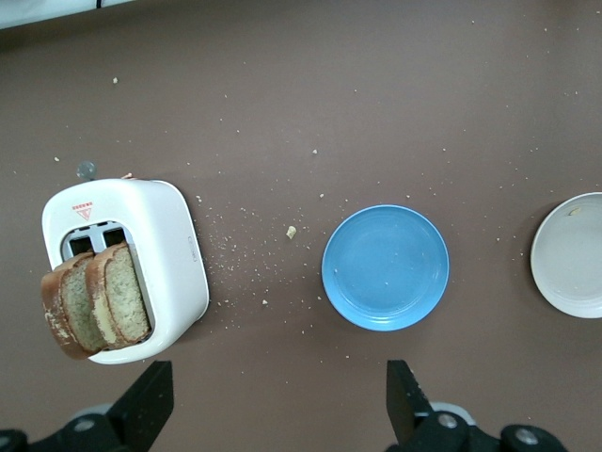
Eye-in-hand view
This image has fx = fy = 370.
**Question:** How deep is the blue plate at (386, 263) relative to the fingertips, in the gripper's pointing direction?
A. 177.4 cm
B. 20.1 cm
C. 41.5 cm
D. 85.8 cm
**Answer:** C

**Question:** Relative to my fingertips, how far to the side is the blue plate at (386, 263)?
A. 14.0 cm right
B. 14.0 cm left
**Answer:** A

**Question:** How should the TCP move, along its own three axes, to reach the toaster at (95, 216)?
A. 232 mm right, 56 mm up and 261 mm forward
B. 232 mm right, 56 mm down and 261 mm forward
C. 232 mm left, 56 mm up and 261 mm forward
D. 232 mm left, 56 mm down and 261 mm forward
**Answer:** C

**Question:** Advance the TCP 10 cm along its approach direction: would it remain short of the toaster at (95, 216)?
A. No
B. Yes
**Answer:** B

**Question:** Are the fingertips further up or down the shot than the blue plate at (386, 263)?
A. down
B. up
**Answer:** A

